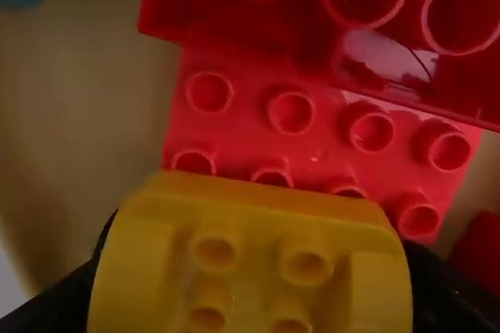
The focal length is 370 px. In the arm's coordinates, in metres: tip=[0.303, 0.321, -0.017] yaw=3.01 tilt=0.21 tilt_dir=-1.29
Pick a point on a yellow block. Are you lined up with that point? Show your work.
Yellow block: pixel (253, 209)
Spot straight below the gripper: (262, 266)
Gap right in the picture ≈ 0.000 m
Gap up in the picture ≈ 0.027 m
Picture right, in the arm's axes = (cos(yaw), sin(yaw)) = (cos(3.01), sin(3.01)) = (-0.991, 0.131)
Picture up, in the arm's axes = (-sin(yaw), cos(yaw)) = (-0.131, -0.991)
Move = gap right × picture right + gap up × picture up = 0.000 × (-0.991, 0.131) + 0.027 × (-0.131, -0.991) = (-0.004, -0.027) m
New position = tip + move = (0.303, 0.321) + (-0.004, -0.027) = (0.299, 0.294) m
Length of the move = √((-0.004)² + (-0.027)²) = 0.027 m
Lined up (within 0.02 m)? 0.027 ≥ 0.02, so no
